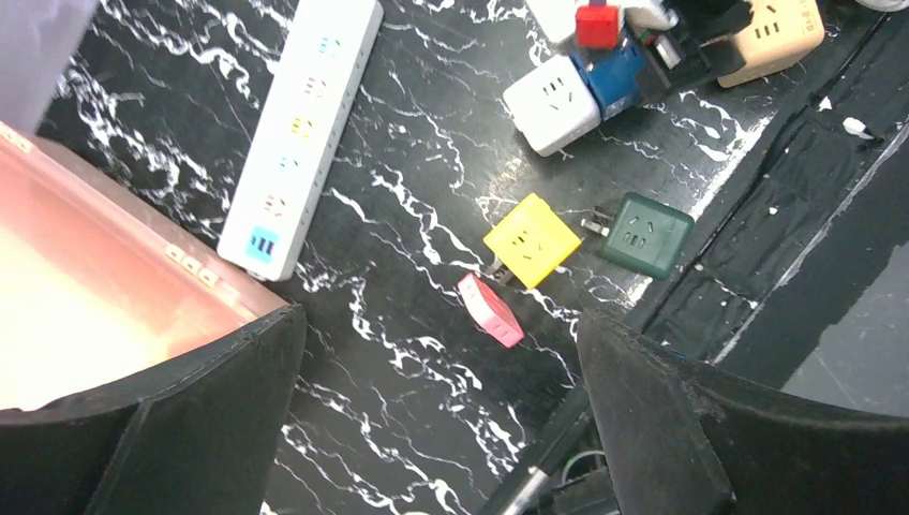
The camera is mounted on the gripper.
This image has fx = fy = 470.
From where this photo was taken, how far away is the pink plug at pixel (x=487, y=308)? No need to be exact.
38 cm
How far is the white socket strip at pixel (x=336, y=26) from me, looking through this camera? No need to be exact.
45 cm
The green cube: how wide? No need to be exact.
5 cm
